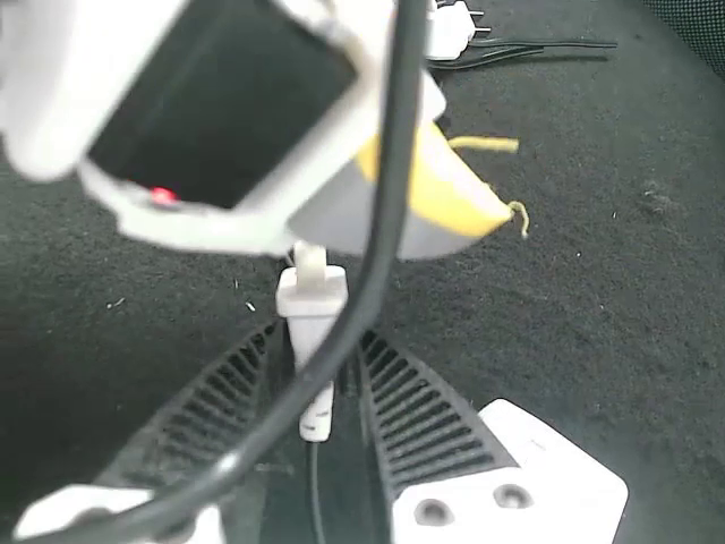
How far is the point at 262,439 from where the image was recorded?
0.087m

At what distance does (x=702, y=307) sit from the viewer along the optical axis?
0.801ft

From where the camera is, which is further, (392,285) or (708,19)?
(708,19)

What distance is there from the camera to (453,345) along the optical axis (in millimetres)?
194

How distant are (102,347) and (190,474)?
94 millimetres

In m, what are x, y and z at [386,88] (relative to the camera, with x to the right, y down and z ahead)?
(0.004, -0.021, 0.063)

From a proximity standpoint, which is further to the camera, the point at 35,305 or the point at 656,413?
the point at 656,413

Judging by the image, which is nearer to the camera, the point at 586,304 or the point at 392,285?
the point at 392,285

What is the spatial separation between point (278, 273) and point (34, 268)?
0.255 feet

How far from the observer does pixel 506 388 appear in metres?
0.192

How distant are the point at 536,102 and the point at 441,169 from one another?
23.6cm

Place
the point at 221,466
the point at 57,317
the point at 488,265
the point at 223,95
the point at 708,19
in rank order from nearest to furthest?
the point at 223,95 → the point at 221,466 → the point at 57,317 → the point at 488,265 → the point at 708,19

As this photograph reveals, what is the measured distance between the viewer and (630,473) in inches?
7.40

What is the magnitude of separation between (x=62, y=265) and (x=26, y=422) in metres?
0.050

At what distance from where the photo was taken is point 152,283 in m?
0.173

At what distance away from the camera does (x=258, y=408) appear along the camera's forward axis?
9.7 cm

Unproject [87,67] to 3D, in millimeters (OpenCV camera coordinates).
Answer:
(-26, -19, 51)

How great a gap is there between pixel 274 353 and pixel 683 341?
0.655 feet

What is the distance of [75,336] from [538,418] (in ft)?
0.523

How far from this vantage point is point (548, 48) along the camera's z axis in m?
0.324

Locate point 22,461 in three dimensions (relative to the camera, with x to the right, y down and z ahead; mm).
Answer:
(-90, 53, 138)

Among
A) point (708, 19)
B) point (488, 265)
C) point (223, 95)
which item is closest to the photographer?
point (223, 95)

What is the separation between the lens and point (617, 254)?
0.245m
